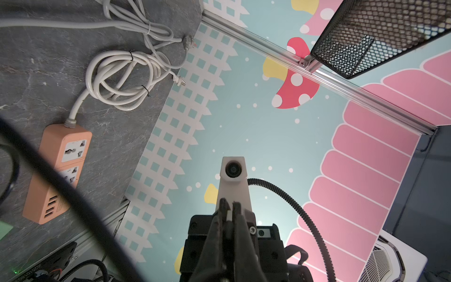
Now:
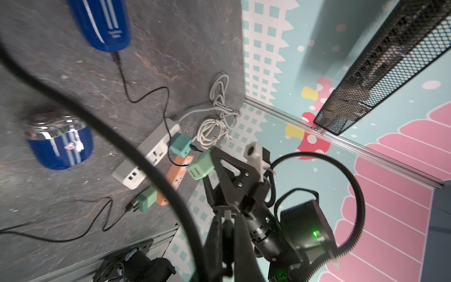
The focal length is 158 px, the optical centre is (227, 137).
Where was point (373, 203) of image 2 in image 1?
[357, 156]
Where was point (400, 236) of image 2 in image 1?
[375, 186]
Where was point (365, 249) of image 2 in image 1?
[339, 203]
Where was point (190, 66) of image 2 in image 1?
out of view
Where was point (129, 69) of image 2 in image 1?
out of view
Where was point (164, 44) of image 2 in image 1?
out of view
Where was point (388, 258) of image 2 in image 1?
[359, 209]
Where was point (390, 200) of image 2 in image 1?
[374, 151]
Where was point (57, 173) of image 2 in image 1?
out of view
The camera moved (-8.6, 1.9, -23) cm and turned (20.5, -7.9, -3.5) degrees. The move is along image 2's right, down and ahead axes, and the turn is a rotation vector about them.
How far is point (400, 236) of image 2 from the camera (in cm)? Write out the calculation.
Match in image 1: (375, 186)
Lens distortion: small, but non-square pixels can throw off triangulation
Depth by eye ~ 64.5 cm
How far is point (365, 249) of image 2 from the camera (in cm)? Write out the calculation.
Match in image 1: (339, 203)
Lens distortion: small, but non-square pixels can throw off triangulation
Depth by eye ~ 64.5 cm
